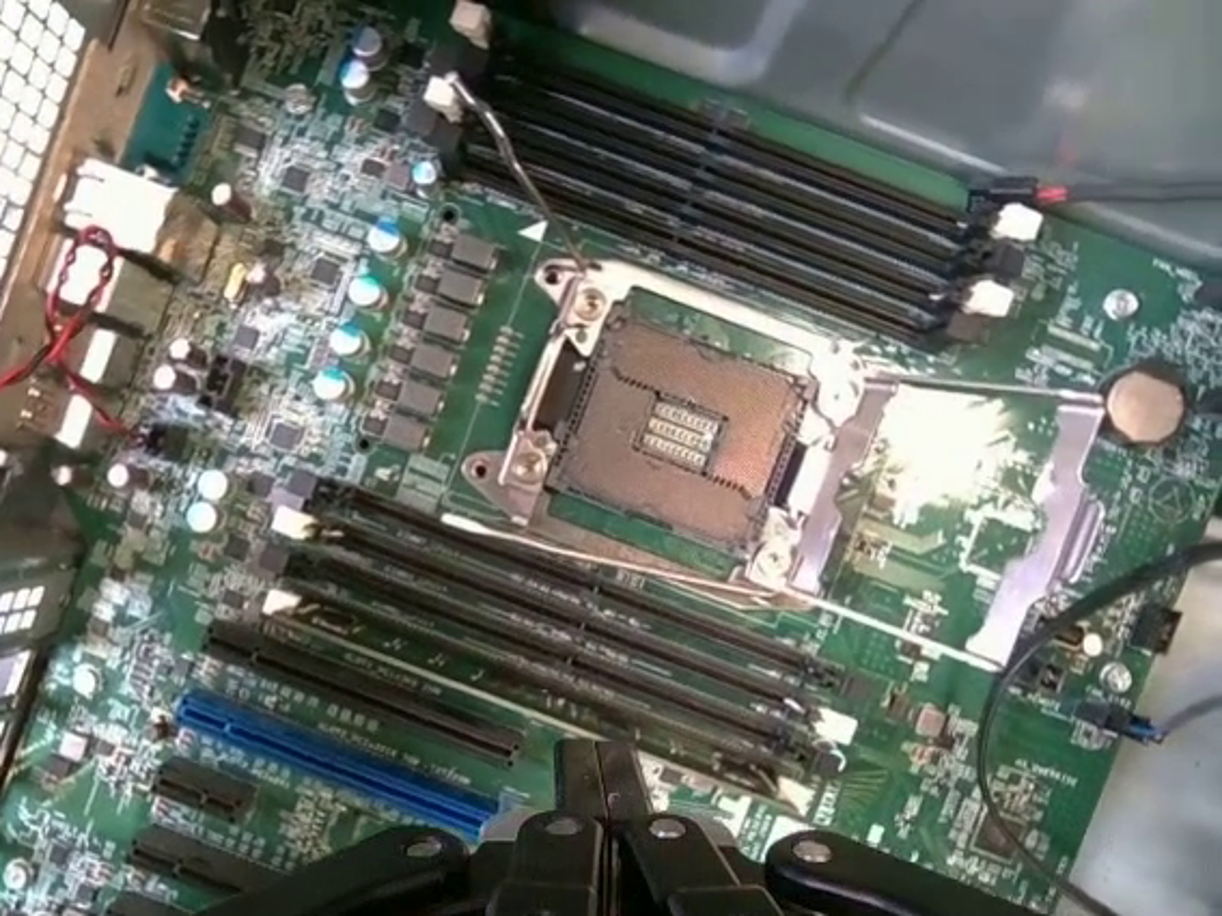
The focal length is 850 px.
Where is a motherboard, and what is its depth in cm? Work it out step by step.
Location: (731, 494)
Edges: (66, 494), (1016, 641)
Span in pixels = sqrt((1016 - 66)^2 + (641 - 494)^2) = 961 px
True span ≈ 23.9 cm
Depth = focal length * true span / span in pixels = 850 * 23.9 / 961 = 21.1 cm
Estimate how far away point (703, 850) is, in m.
0.11
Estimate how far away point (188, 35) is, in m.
0.21
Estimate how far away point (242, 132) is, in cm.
23.1
